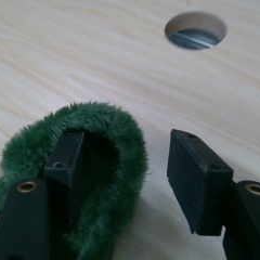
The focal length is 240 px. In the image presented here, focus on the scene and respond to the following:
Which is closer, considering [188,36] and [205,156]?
[205,156]

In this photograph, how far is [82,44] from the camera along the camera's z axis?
0.669 ft

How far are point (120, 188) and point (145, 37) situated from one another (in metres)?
0.146

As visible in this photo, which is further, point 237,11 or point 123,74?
point 237,11

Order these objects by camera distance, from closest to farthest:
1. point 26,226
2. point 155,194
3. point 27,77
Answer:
point 26,226 < point 155,194 < point 27,77

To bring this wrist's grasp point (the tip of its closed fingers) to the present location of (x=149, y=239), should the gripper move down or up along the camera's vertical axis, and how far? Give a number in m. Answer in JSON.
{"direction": "down", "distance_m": 0.050}

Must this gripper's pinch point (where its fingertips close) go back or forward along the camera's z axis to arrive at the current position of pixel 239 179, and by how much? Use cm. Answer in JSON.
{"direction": "forward", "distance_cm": 2.5}

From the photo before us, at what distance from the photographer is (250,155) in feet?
0.473

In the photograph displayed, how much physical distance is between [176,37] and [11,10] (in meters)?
0.179

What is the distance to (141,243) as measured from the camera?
0.411 ft

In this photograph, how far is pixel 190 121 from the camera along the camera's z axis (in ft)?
0.518

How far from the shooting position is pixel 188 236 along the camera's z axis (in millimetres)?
126

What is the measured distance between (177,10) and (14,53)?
15.2cm

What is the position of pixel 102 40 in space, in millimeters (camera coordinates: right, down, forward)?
(-24, -78, 203)

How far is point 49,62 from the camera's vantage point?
19.7 centimetres

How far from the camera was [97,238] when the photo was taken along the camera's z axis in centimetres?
11.0

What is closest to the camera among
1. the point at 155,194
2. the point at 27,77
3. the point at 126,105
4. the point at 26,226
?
the point at 26,226

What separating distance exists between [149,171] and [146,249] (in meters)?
0.042

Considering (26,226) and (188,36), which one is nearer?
(26,226)

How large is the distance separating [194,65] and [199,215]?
0.428 ft

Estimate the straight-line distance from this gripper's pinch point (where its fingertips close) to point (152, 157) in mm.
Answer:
40

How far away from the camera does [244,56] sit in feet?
0.592

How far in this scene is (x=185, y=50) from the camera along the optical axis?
189 millimetres

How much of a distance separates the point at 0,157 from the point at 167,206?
11.6cm

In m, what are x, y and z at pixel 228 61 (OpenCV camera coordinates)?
(0.070, -0.050, 0.180)

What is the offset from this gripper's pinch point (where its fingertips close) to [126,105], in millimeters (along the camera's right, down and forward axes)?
(1, -26, 56)

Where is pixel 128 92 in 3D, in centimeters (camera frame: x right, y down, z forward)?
(-0.2, -2.7, 17.4)
